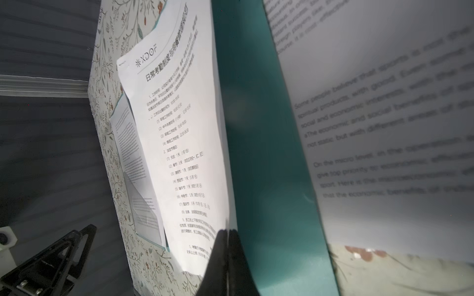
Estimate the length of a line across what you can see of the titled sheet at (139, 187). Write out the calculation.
Actual size ~ 30.5 cm
Opposite edges: (119, 99), (152, 242)
Apparent size = sqrt((152 - 119)**2 + (242 - 99)**2) = 147 px
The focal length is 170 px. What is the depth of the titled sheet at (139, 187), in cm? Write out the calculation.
Distance from the camera = focal length * actual size / apparent size = 170 * 30.5 / 147 = 35.3 cm
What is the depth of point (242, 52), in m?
0.13
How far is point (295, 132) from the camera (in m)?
0.11
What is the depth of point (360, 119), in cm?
8.8
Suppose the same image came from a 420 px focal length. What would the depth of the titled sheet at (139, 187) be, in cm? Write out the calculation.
Distance from the camera = focal length * actual size / apparent size = 420 * 30.5 / 147 = 87.1 cm
